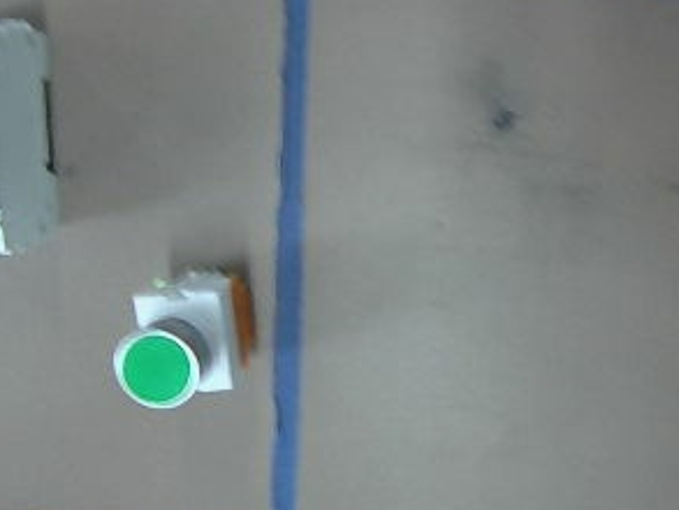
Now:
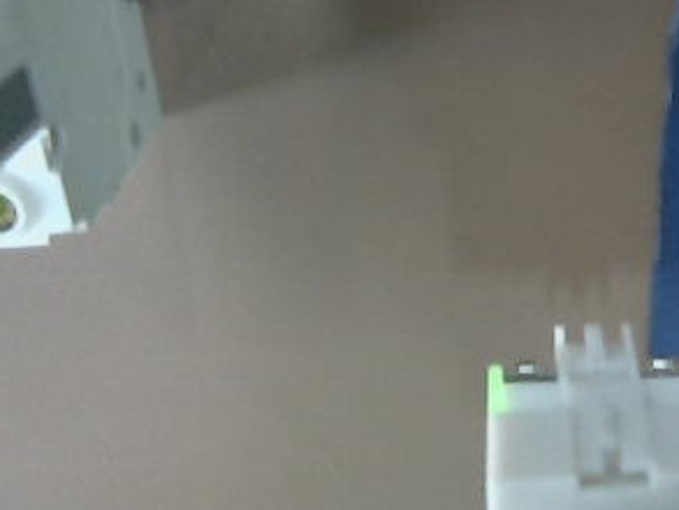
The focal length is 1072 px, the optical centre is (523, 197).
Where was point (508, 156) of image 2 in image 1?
[207, 256]
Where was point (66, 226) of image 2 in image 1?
[1, 249]
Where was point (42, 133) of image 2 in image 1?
out of view
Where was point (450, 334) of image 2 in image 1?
hidden
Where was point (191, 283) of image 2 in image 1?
[61, 305]
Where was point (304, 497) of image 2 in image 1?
[103, 426]
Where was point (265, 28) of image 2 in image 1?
[106, 190]
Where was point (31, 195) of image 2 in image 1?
out of view
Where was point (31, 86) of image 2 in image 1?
out of view
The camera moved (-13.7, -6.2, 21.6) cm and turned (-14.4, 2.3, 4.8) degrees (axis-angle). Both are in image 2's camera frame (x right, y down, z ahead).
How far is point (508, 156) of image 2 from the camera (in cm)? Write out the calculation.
Match in image 1: (207, 256)
Lens distortion: small
With the camera's turn undone = (207, 256) rotated by (14.4, -2.3, -4.8) degrees = (149, 12)
Disparity in x = 149 - 508 = -359 px
Pixels from centre = 149 - 523 = -374 px
Depth = (focal length × move right - pixels from centre × move ahead) / disparity = (1072 × (-13.7) - (-374) × 21.6) / (-359) = (-14686.4 - (-8078.4)) / (-359) = -6608 / (-359) = 18.4 cm
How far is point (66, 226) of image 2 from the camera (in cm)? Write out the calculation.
Match in image 1: (1, 249)
Lens distortion: small
With the camera's turn undone = (1, 249) rotated by (14.4, -2.3, -4.8) degrees = (-67, 23)
Disparity in y = 23 - 226 = -203 px
Pixels from centre = 23 - 197 = -174 px
Depth = (focal length × move down - pixels from centre × move ahead) / disparity = (1072 × (-6.2) - (-174) × 21.6) / (-203) = (-6646.4 - (-3758.4)) / (-203) = -2888 / (-203) = 14.2 cm
